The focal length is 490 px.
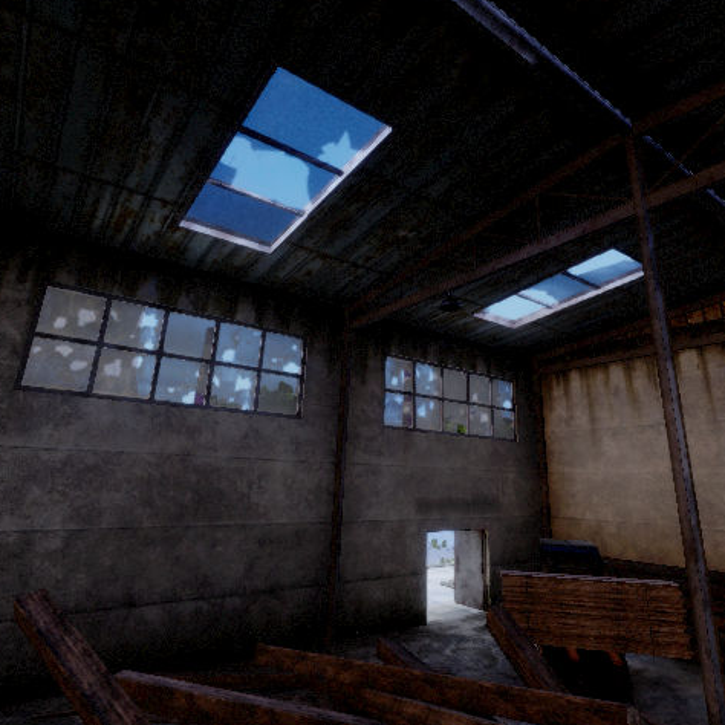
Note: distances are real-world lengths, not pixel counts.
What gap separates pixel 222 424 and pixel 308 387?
2.25 meters

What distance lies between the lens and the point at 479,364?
15.9 metres

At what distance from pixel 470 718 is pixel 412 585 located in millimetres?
10003

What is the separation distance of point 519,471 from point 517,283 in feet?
22.9

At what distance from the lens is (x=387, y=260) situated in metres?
10.9

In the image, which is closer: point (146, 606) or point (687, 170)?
point (687, 170)

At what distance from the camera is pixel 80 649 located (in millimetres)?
4632

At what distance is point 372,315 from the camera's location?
39.7 ft

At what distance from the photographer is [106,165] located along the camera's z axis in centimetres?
794

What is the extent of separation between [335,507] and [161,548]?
3.83 meters

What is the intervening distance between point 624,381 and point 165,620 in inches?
526

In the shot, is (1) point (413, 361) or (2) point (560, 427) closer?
(1) point (413, 361)

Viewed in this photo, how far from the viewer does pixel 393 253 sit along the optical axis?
10558mm

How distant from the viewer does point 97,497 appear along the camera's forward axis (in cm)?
951

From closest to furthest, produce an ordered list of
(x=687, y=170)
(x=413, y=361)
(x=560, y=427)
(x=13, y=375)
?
(x=687, y=170) → (x=13, y=375) → (x=413, y=361) → (x=560, y=427)

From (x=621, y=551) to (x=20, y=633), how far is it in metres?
14.1

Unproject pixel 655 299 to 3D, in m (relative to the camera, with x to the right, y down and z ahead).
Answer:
(3.90, -0.85, 6.21)

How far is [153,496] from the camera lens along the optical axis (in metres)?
10.0

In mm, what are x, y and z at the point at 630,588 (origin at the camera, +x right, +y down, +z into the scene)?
(4192, 3479, 7701)

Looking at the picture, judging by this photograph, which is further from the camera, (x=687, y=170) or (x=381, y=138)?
(x=687, y=170)

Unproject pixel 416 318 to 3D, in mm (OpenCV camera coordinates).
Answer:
(1602, -1304, 14077)

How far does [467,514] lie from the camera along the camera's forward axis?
571 inches

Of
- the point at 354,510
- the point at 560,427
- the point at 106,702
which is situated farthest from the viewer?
the point at 560,427
